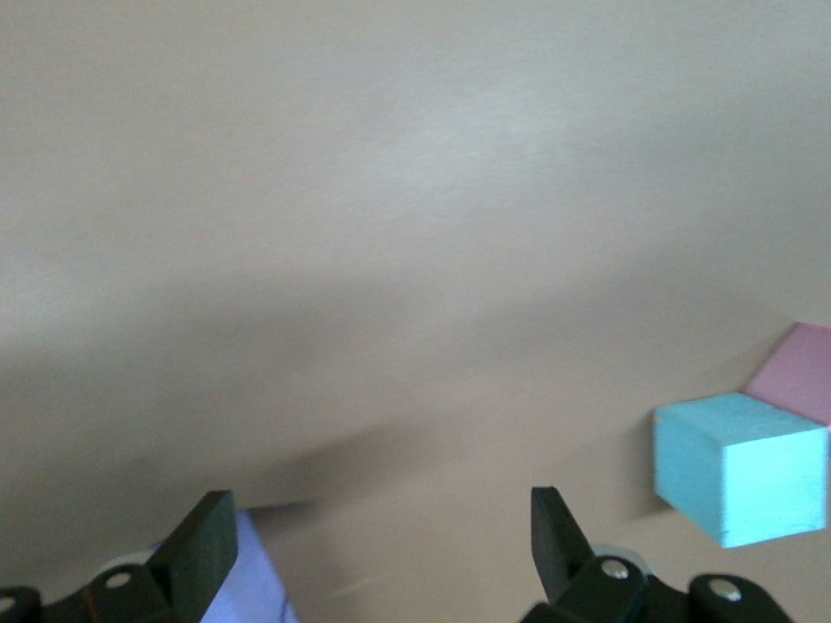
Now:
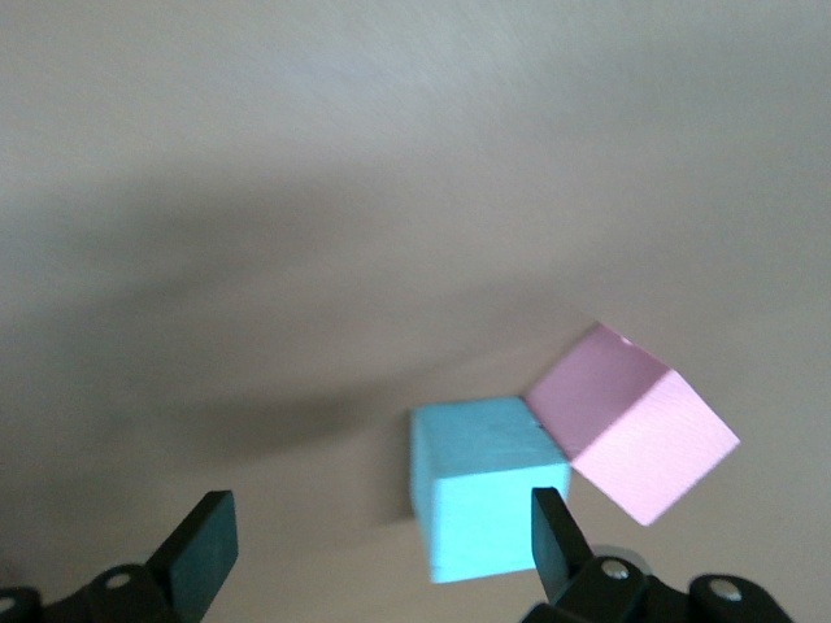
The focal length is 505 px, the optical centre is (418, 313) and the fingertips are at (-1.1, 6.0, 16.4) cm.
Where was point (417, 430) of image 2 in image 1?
[662, 426]
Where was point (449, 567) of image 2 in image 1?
[736, 532]
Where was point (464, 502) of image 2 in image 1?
[745, 467]
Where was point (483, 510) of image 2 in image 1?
[761, 474]
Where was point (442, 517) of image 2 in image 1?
[727, 482]
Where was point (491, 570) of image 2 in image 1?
[772, 533]
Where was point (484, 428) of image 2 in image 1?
[729, 414]
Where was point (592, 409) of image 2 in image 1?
[829, 384]
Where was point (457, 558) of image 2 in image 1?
[742, 522]
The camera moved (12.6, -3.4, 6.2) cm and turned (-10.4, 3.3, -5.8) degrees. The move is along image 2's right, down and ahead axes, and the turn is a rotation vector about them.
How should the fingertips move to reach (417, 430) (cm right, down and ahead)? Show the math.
Same point in image 1: (662, 426)
Lens distortion: small
With the camera's turn undone = (662, 426) rotated by (10.4, -3.3, 5.8) degrees = (614, 352)
Shift in x = 614 - 417 = 197 px
Pixels from centre = 614 - 418 = 196 px
Depth = (focal length * move right - pixels from centre * move ahead) / shift = (505 * 12.6 - 196 * 6.2) / 197 = (6363 - 1215.2) / 197 = 5147.8 / 197 = 26.1 cm
Right of the camera = (x - centre x) * depth / focal length = (417 - 418) * 26.1 / 505 = -0.1 cm
Down from the camera = (y - centre y) * depth / focal length = (430 - 313) * 26.1 / 505 = 6.0 cm
Offset = (right, down, depth) - fingertips = (-0.1, 6.0, 26.1) - (-1.1, 6.0, 16.4) = (1.0, 0.0, 9.7) cm
Would the fingertips close on that exact spot? no
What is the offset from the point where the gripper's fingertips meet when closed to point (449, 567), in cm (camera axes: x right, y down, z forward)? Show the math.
Same point in image 1: (736, 532)
Lens distortion: small
With the camera's turn undone = (736, 532) rotated by (10.4, -3.3, 5.8) degrees = (662, 451)
Shift in x = 662 - 449 = 213 px
Pixels from centre = 662 - 418 = 244 px
Depth = (focal length * move right - pixels from centre * move ahead) / shift = (505 * 12.6 - 244 * 6.2) / 213 = (6363 - 1512.8) / 213 = 4850.2 / 213 = 22.8 cm
Right of the camera = (x - centre x) * depth / focal length = (449 - 418) * 22.8 / 505 = 1.4 cm
Down from the camera = (y - centre y) * depth / focal length = (567 - 313) * 22.8 / 505 = 11.5 cm
Offset = (right, down, depth) - fingertips = (1.4, 11.5, 22.8) - (-1.1, 6.0, 16.4) = (2.5, 5.5, 6.4) cm
Would the fingertips close on that exact spot? no
